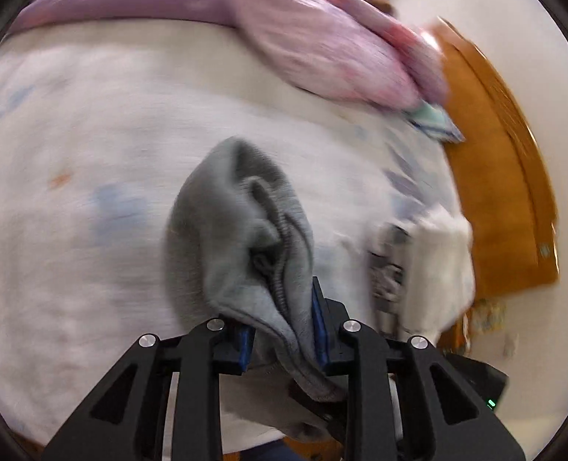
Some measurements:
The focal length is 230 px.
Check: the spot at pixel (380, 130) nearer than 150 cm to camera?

Yep.

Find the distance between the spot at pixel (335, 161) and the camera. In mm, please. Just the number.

475

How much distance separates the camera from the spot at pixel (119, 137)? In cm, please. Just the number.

25

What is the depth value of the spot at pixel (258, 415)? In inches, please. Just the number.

11

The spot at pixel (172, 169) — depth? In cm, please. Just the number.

29

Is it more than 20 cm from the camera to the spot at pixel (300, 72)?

Yep.

